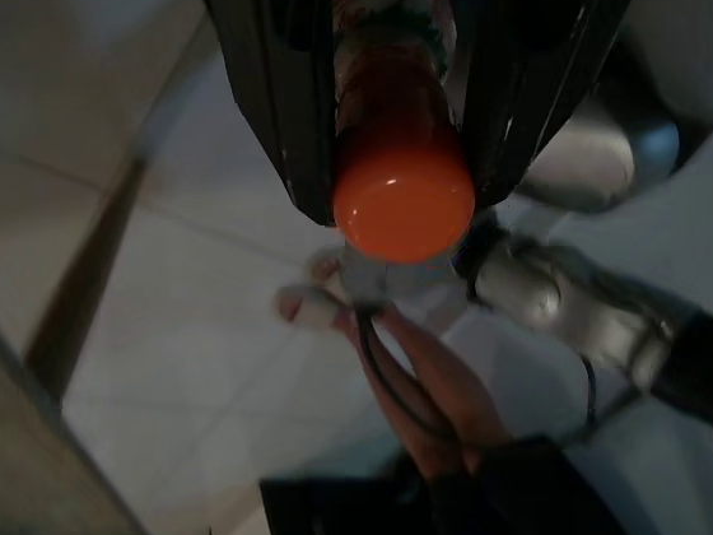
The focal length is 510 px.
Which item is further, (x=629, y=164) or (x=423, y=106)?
(x=629, y=164)

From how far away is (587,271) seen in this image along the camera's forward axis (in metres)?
0.31

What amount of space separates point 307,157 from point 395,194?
0.01m

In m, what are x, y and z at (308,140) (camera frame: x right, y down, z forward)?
(-0.007, -0.019, 0.075)

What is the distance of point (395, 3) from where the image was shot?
0.11 m

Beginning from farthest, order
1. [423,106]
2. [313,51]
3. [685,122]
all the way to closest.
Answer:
[685,122] → [423,106] → [313,51]

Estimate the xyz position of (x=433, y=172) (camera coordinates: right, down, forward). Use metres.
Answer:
(0.012, -0.015, 0.081)

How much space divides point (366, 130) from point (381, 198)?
0.01 m

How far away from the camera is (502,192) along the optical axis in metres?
0.09

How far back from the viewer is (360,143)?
8.5 centimetres

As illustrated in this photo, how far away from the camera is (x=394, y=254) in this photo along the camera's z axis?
0.295ft

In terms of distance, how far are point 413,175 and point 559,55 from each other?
0.03m

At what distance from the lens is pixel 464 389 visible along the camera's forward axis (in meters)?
0.93

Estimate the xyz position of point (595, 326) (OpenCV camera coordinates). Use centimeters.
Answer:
(13.7, 3.4, 29.1)

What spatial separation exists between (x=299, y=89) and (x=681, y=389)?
276 mm

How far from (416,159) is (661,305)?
26.4 centimetres

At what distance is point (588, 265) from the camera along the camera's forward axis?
0.32m

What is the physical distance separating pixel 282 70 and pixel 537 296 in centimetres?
27.8

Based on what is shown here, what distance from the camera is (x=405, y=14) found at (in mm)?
111

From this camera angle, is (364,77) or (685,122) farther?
(685,122)

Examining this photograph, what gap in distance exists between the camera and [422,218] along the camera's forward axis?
0.277ft

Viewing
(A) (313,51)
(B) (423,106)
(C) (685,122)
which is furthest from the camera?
(C) (685,122)
